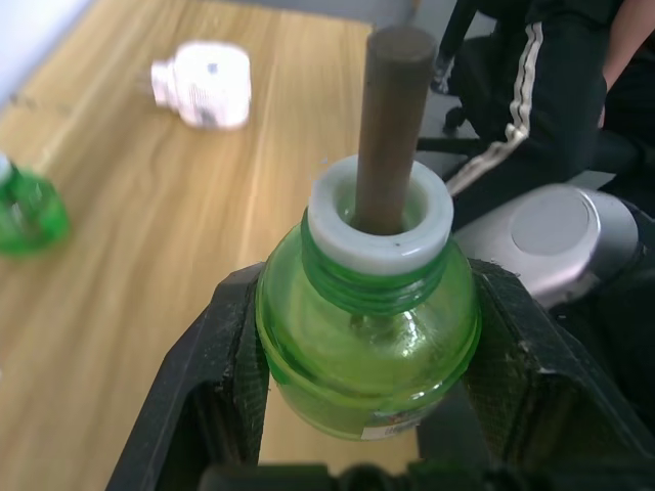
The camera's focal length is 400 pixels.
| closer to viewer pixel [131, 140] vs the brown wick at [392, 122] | The brown wick at [392, 122] |
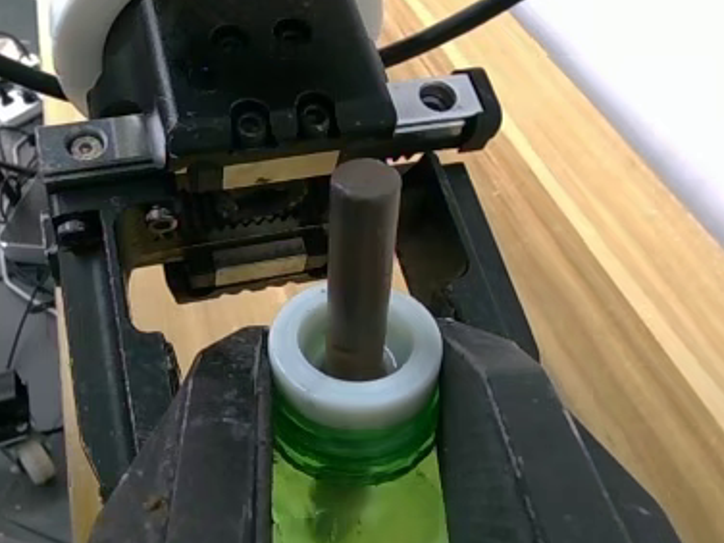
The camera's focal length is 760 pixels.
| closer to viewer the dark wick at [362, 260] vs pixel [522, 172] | The dark wick at [362, 260] |
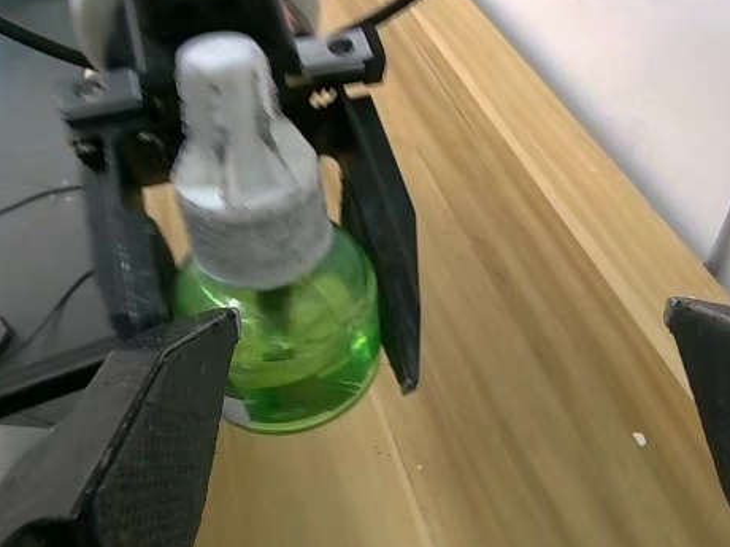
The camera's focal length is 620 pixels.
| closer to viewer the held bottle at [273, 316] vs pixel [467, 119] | The held bottle at [273, 316] |
